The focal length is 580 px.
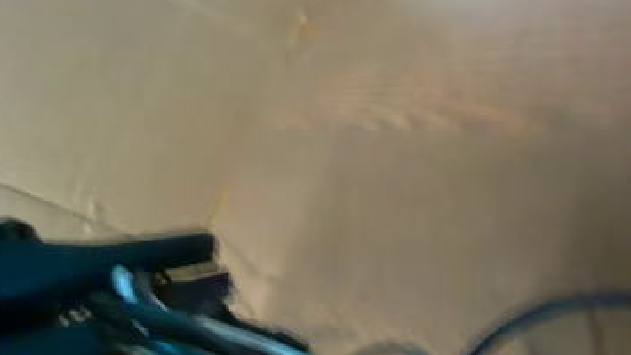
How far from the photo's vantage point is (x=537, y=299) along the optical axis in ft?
1.03

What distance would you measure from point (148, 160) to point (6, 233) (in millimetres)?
758

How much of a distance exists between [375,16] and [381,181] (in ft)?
0.89

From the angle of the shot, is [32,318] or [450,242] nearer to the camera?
[32,318]

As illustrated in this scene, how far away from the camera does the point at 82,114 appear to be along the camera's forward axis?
2.932 ft

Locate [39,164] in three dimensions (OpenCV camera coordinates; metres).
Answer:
(-0.428, -0.021, 0.874)

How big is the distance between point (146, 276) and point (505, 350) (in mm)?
228

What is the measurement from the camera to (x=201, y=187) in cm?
96.2

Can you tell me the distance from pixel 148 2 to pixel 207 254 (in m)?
0.85

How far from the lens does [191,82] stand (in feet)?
3.12

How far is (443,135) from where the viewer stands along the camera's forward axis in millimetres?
468

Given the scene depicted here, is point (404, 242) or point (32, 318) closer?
point (32, 318)

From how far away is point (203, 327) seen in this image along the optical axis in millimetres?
148

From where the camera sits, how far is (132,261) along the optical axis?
0.525ft

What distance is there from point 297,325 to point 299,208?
0.522 ft

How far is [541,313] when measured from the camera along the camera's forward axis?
308 millimetres

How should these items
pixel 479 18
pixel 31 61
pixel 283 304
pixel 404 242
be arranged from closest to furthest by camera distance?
pixel 404 242, pixel 479 18, pixel 283 304, pixel 31 61

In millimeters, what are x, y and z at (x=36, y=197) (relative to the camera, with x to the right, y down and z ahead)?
(-436, 32, 875)

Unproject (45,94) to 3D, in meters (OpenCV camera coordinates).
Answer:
(-0.417, -0.127, 0.874)

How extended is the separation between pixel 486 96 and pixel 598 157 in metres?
0.13

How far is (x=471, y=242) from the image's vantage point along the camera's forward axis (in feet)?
1.25

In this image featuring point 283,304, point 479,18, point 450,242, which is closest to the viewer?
point 450,242

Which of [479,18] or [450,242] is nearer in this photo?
[450,242]
